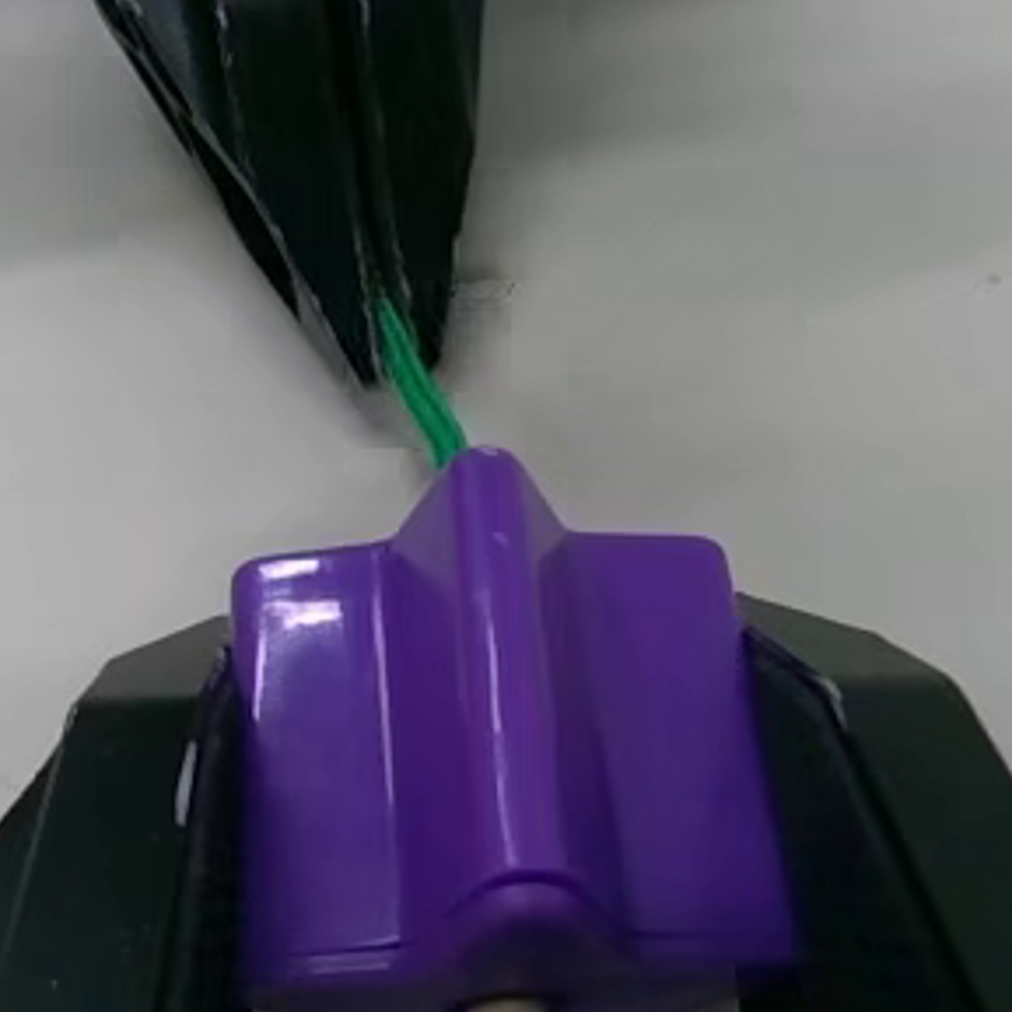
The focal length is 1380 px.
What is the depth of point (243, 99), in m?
0.106
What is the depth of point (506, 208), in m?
0.125
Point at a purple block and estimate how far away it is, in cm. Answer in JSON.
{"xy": [502, 754], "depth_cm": 7.2}
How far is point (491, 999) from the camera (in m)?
0.077
